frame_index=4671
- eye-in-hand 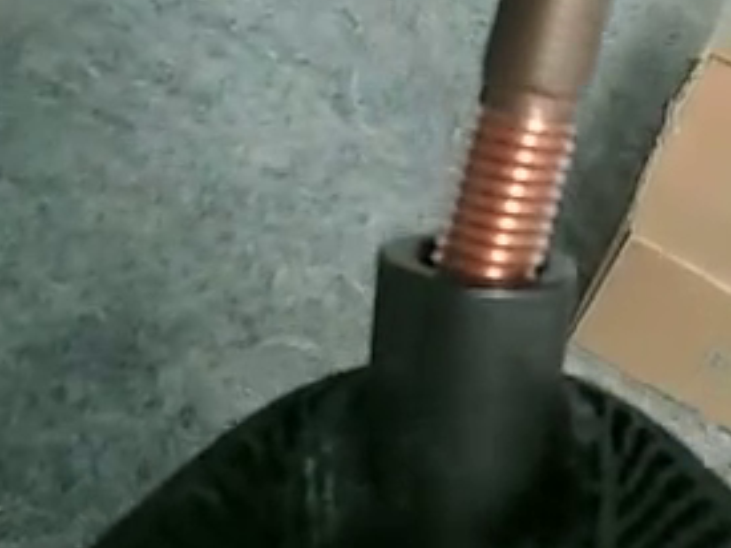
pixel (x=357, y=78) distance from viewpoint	37.6 cm.
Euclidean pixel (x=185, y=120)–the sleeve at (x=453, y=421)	25.6 cm.
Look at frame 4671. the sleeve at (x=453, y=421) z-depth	10.8 cm.
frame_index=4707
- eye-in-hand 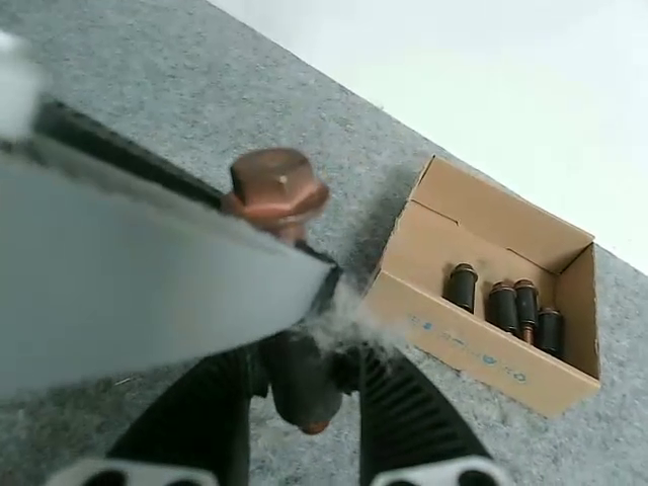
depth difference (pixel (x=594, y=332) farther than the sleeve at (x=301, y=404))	19.0 cm.
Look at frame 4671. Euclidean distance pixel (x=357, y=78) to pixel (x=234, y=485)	28.2 cm.
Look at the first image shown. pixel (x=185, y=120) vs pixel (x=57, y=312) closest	Pixel (x=57, y=312).
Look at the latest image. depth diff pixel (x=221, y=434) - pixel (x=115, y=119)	-29.4 cm.
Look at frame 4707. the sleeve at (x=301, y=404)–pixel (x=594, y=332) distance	26.1 cm.
